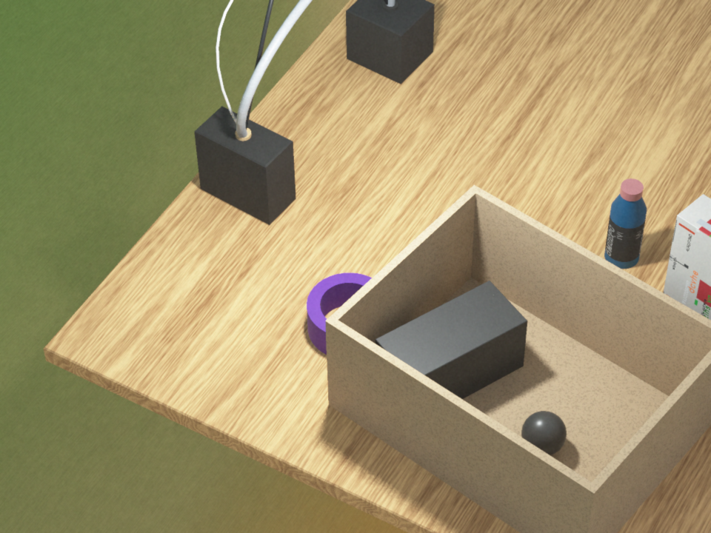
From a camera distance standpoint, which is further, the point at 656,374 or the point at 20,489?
the point at 20,489

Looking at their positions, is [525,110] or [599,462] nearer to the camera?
[599,462]

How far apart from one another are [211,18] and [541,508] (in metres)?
1.930

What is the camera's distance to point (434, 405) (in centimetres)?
215.4

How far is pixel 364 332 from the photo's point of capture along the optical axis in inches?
89.99

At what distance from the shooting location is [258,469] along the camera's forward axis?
3.034 m

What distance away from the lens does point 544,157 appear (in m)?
2.629

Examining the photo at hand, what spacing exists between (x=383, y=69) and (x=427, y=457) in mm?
732

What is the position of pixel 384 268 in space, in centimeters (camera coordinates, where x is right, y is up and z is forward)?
(3.7, -0.2, 226.2)

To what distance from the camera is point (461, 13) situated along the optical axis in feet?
9.327

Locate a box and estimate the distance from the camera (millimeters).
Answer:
(463,341), 2275 millimeters

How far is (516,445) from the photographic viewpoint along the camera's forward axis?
2083 millimetres

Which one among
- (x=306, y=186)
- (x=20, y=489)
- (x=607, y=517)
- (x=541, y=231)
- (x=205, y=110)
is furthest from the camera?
(x=205, y=110)

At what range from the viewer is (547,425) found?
2236 mm

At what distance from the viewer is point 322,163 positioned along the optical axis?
262.6cm

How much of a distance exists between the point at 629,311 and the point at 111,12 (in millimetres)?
1864

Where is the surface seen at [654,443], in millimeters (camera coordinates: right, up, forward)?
(354, -209, 2132)

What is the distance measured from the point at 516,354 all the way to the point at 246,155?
1.530 feet
